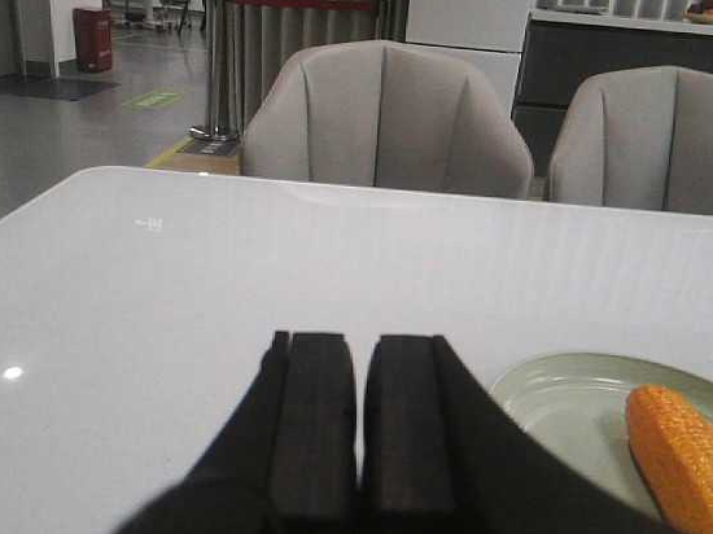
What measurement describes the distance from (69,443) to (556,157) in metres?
0.900

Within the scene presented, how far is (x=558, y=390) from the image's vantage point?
43.8cm

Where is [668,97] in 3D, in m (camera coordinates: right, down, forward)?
(0.565, -0.307, 1.141)

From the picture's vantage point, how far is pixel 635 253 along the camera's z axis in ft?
2.366

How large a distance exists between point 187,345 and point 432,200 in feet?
1.473

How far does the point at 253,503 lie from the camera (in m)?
0.069

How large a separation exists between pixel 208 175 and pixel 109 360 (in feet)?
1.441

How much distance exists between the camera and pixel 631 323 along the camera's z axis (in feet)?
1.861

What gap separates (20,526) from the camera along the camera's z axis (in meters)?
0.325

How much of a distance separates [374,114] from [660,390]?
32.86 inches

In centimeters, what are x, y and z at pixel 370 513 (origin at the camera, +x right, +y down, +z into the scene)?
(0.2, 2.9, 7.8)

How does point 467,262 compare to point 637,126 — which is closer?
point 467,262

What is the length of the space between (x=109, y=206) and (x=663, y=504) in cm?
61.1

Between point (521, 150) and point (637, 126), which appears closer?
point (521, 150)

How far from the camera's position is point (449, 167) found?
111.1 centimetres

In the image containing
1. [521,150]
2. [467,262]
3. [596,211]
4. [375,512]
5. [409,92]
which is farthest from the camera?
[409,92]

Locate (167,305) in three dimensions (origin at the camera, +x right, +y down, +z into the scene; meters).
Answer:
(-0.158, 0.032, 0.537)

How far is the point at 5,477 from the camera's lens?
35.3 cm

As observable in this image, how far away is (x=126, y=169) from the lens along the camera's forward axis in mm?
844

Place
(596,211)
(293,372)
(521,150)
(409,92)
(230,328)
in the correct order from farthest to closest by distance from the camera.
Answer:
(409,92)
(521,150)
(596,211)
(230,328)
(293,372)

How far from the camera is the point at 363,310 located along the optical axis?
55.2 cm

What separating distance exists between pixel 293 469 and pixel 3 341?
0.466 metres
